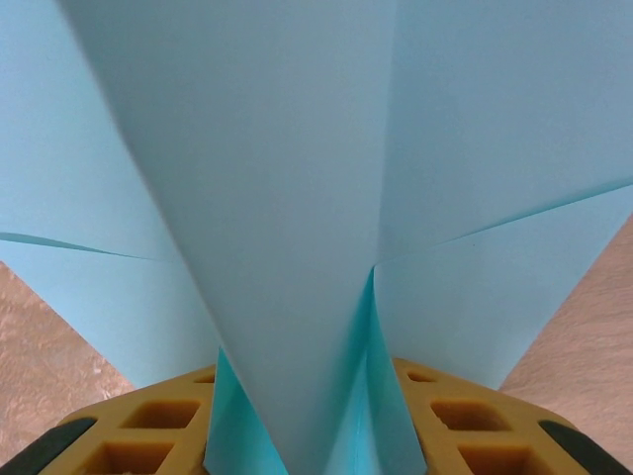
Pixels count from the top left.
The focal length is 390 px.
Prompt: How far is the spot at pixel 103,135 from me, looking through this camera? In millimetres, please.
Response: Roughly 75 mm from the viewpoint.

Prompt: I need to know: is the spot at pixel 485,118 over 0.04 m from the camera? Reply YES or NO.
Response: YES

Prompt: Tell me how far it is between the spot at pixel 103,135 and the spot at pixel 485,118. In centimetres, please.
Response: I'd say 7.2 cm.

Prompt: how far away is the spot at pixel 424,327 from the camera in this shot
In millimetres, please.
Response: The camera is 84 mm from the spot at pixel 424,327.

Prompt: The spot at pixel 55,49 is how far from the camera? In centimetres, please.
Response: Around 6.9 cm.

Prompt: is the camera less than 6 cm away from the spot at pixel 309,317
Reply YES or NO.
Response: NO

